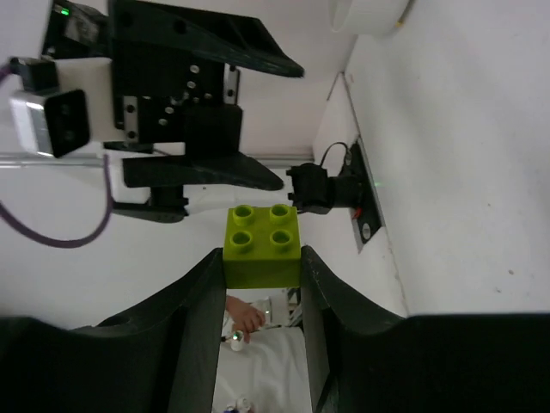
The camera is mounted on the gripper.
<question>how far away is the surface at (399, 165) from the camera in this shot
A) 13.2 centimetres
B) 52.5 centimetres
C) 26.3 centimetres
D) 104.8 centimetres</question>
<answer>B)</answer>
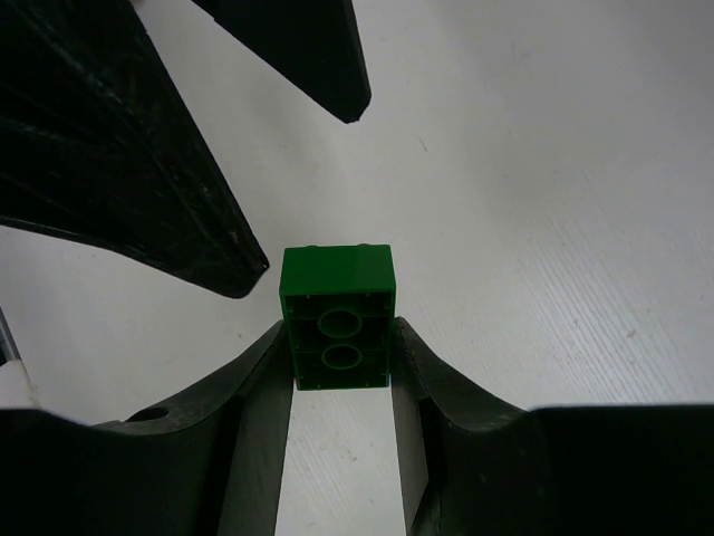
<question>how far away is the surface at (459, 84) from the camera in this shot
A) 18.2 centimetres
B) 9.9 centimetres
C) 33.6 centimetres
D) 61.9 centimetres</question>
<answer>C)</answer>
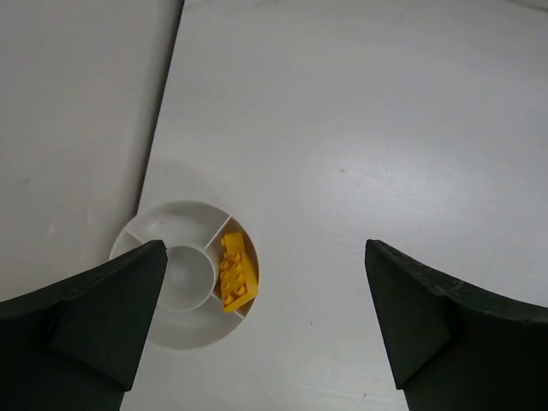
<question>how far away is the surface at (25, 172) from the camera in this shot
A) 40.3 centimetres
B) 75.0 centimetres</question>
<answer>A)</answer>
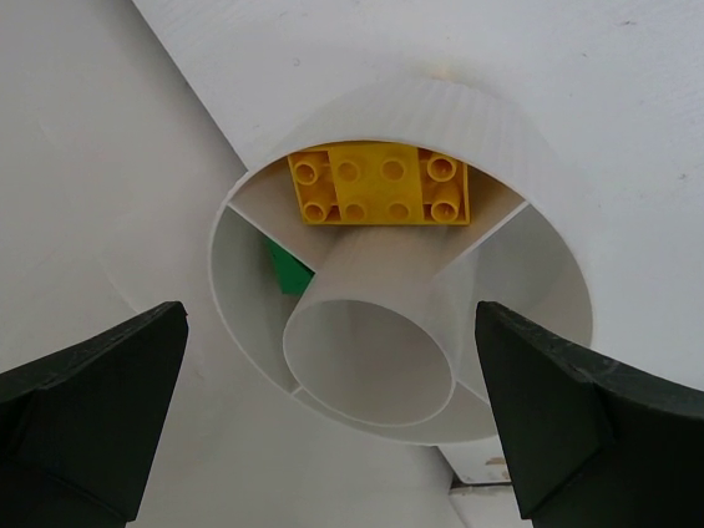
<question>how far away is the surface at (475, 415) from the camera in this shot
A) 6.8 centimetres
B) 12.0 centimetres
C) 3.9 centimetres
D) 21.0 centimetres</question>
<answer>D)</answer>
